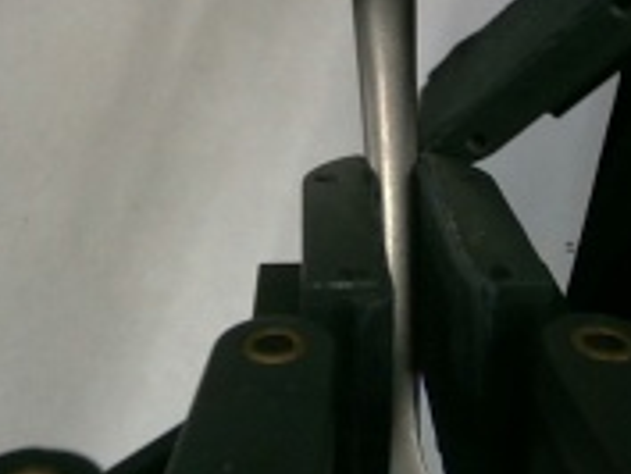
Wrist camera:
The distance from the camera to pixel (397,26) is 4 in.
The estimated depth of pixel (176,386) from the camera is 7 in.
Pixel (219,26) lies at roughly 8 in from the camera.
Along the camera's viewing axis, pixel (294,212) is 8 in out.
